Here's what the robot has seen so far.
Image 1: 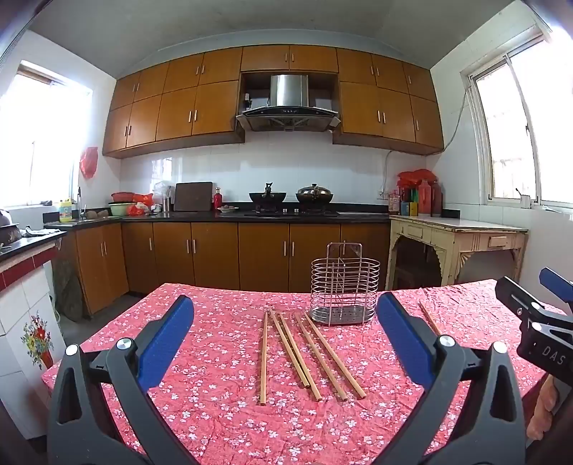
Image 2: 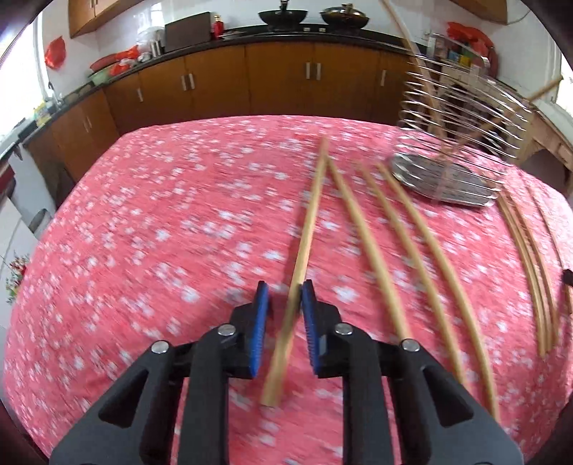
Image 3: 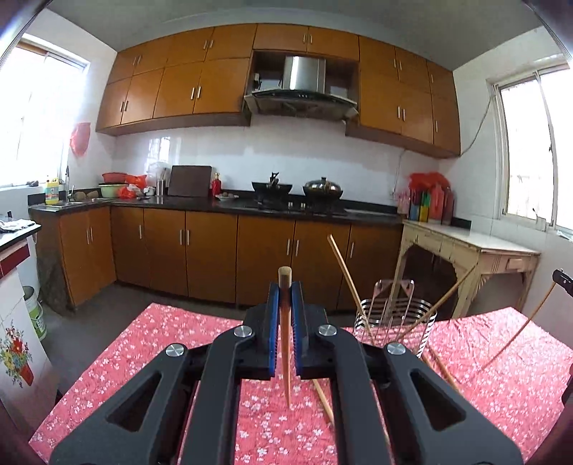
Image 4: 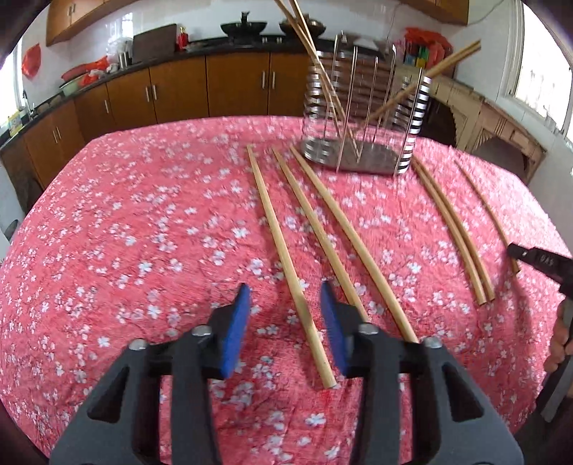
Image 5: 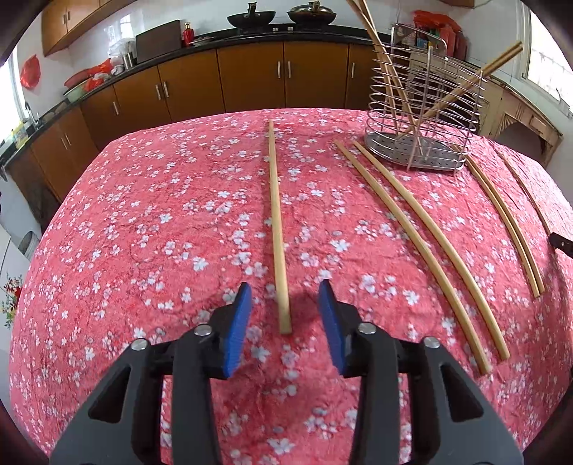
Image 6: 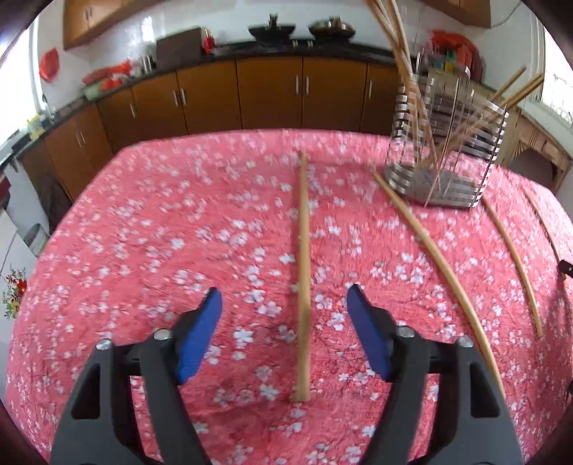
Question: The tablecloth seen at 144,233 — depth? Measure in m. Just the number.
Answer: 0.17

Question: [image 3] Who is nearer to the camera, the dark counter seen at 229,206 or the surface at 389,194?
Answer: dark counter seen at 229,206

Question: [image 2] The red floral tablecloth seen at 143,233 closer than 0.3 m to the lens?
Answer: Yes.

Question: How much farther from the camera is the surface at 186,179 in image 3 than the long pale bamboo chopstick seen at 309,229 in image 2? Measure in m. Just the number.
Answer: 1.64

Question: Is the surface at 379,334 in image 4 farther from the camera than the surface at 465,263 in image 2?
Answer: No.

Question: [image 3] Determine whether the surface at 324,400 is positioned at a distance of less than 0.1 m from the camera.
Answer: No.

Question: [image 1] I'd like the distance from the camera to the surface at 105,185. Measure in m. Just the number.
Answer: 1.82

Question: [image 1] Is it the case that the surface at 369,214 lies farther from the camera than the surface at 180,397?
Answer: Yes.

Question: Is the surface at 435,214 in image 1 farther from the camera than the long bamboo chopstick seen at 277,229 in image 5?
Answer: Yes.

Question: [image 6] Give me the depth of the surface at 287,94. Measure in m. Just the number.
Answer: 1.08

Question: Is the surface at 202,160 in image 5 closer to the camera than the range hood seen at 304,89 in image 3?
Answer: Yes.

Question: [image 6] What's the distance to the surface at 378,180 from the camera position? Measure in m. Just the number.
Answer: 0.22

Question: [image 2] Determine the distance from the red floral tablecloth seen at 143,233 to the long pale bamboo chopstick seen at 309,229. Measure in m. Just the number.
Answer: 0.13

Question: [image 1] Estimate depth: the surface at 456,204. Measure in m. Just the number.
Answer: 1.56

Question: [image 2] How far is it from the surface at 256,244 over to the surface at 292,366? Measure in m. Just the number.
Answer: 0.08

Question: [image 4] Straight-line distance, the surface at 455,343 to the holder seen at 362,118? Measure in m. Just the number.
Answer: 0.23

